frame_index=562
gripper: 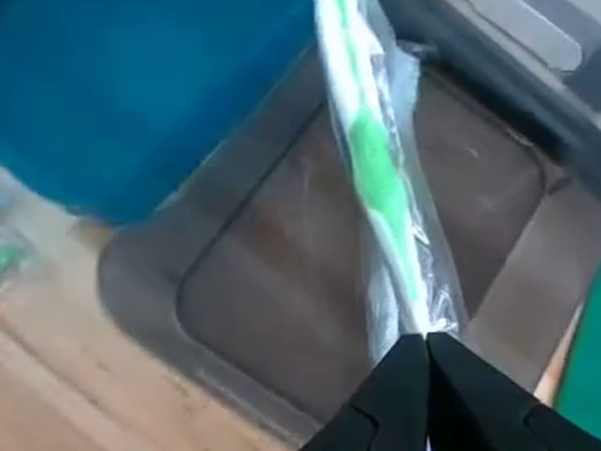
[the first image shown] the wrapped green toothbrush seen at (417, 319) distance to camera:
4.6 inches
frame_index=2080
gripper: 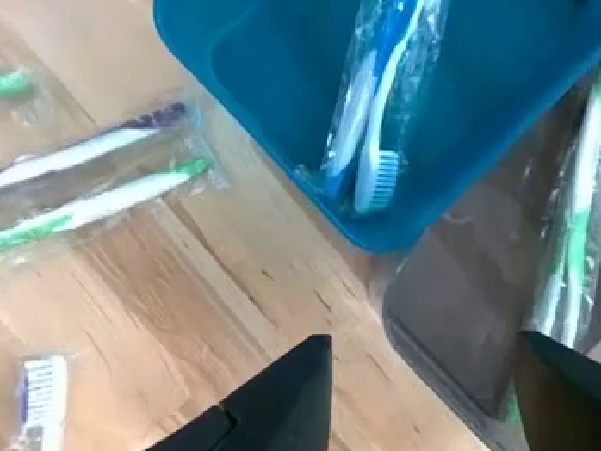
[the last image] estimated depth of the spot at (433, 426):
10.7 inches
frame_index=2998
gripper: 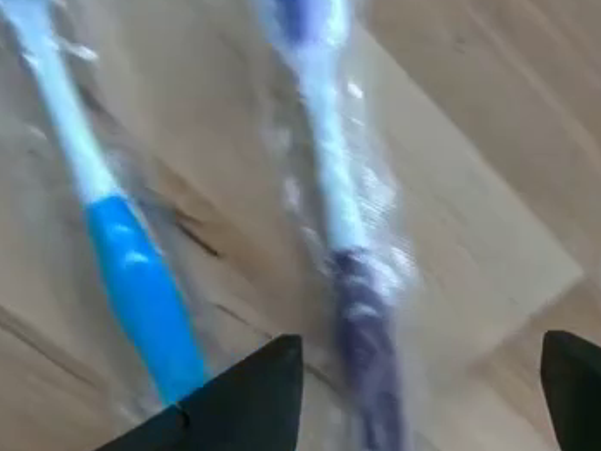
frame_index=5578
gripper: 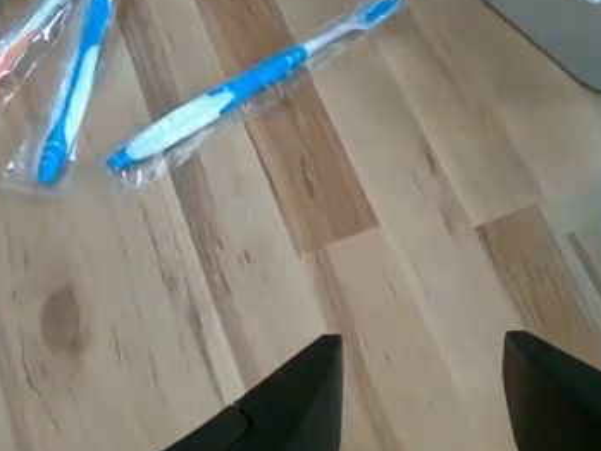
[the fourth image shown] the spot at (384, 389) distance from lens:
9.5 inches
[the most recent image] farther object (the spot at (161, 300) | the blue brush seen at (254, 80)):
the blue brush seen at (254, 80)
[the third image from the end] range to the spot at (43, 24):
10.2 inches
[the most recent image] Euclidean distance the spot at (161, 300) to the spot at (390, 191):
4.8 inches
